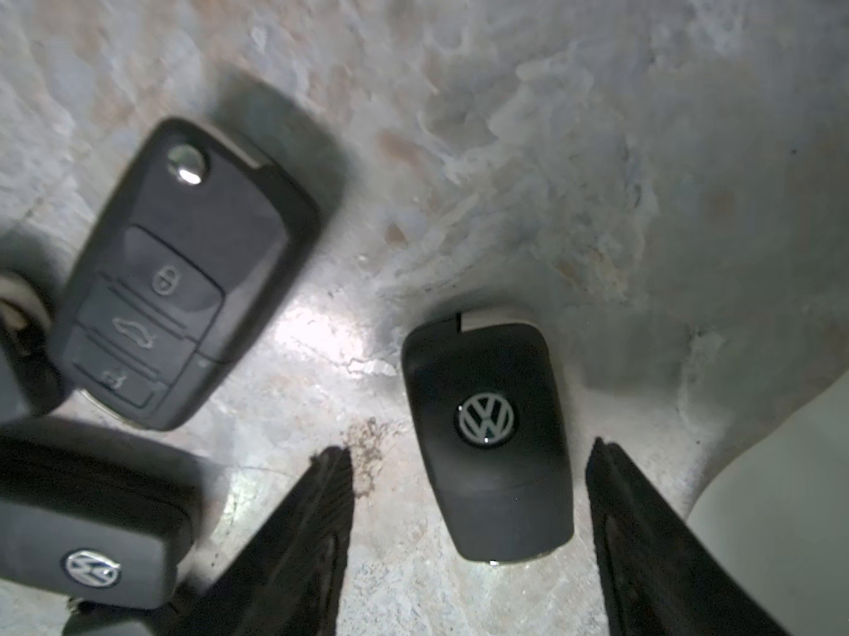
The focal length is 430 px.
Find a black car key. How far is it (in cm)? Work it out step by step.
Position in the image: (204, 236)
Opposite edges: (101, 405), (253, 152)
Size in pixels = √((253 - 101)² + (405 - 152)²) = 295 px
Actual size ≈ 6.2 cm
Distance = focal length · actual size / size in pixels = 430 · 6.2 / 295 = 9.0 cm
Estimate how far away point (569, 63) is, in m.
0.090
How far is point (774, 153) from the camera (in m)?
0.096
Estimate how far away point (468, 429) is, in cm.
9.3
